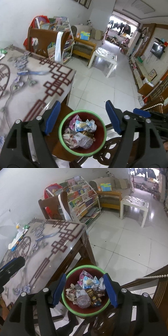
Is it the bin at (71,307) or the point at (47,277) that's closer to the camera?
bin at (71,307)
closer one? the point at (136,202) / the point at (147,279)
point at (147,279)
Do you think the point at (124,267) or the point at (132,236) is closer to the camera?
point at (124,267)
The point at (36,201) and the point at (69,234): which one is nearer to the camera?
point at (69,234)
